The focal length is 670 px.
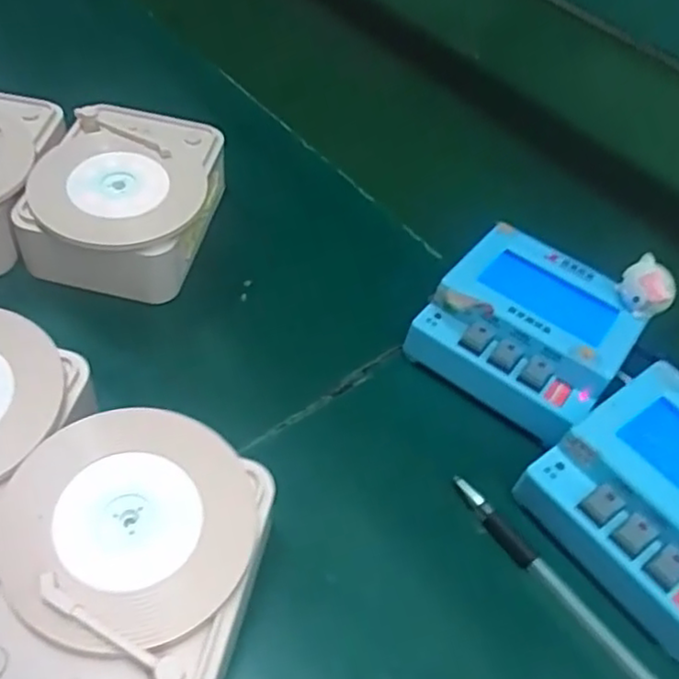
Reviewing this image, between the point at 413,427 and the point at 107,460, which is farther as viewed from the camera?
the point at 413,427

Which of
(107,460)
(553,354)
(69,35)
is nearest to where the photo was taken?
(107,460)

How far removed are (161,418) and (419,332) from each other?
0.516 feet

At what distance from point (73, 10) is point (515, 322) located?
121.5cm

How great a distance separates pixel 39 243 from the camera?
1.221ft

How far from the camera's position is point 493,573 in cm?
32.6

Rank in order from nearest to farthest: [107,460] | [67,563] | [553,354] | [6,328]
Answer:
1. [67,563]
2. [107,460]
3. [6,328]
4. [553,354]

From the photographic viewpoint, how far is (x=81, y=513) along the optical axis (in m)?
0.262

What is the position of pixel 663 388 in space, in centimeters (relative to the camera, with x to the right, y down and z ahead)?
(16.0, 2.5, 35.2)

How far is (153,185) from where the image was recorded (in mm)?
394

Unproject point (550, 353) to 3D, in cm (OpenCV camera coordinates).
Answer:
(10.9, 0.8, 36.2)

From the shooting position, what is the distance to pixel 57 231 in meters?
0.357

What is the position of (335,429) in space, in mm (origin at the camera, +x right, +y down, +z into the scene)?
(-3, 48, 360)

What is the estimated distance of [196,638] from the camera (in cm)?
24.5

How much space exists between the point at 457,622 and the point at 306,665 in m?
0.074

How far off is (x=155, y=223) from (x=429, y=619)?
24.9 cm

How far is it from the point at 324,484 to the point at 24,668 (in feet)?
0.523

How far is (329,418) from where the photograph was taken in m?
0.363

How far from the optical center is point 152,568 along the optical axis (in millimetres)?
253

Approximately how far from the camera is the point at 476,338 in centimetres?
37.5

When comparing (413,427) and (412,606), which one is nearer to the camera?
(412,606)

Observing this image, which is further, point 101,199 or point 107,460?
point 101,199

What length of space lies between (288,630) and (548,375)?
0.610 ft
